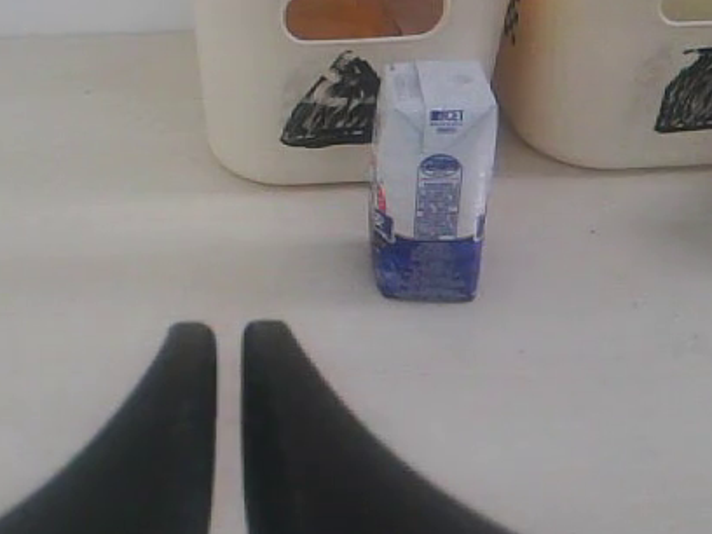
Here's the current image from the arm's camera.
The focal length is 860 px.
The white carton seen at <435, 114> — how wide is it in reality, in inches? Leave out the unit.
1.9
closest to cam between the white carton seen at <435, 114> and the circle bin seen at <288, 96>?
white carton
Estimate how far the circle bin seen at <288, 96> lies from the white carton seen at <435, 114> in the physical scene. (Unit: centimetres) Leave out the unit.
11.5
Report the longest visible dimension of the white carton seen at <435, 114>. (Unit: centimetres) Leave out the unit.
10.9
